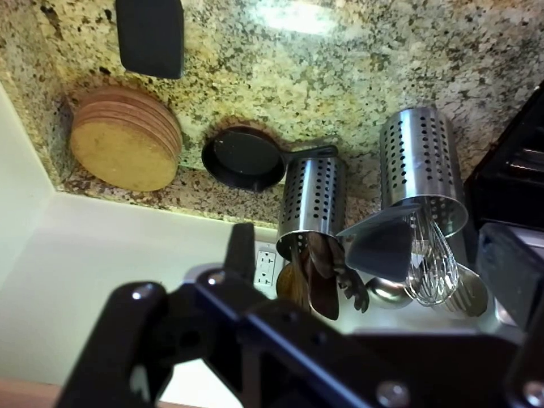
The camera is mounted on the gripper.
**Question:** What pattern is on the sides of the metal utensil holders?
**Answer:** They have rows of small punched holes.

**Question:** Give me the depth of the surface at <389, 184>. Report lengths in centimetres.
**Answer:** 61.1 cm, roughly.

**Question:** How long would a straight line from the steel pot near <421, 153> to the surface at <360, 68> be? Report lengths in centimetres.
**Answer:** Straight line: 15.7 cm.

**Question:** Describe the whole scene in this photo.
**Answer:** The photo shows a speckled stone kitchen counter, with the view turned so the counter is at the top and a white wall is below. On the counter are a stack of round wooden pieces, a small black pan, and two perforated metal holders filled with kitchen utensils. Dark mechanical gripper parts fill much of the bottom of the view.

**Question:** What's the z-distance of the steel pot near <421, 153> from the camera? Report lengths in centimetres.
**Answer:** I'd say 59.9 cm.

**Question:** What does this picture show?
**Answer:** It shows a kitchen counter with utensil holders, a small black pan and a stack of round wooden pieces, seen past dark gripper parts.

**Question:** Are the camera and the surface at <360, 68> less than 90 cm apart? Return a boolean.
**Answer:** True

